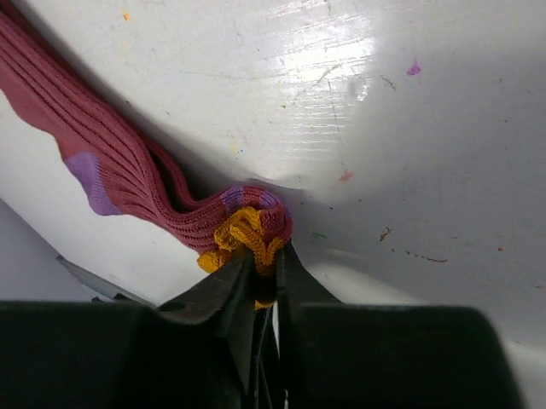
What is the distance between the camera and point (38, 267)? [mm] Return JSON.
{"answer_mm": 605}
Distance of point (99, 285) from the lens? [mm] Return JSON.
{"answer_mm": 576}
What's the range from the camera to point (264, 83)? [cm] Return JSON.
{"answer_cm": 10.3}
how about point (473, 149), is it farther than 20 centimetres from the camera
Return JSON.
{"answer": false}
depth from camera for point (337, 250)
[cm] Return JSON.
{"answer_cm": 14.3}
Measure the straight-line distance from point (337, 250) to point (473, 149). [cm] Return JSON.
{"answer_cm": 7.3}
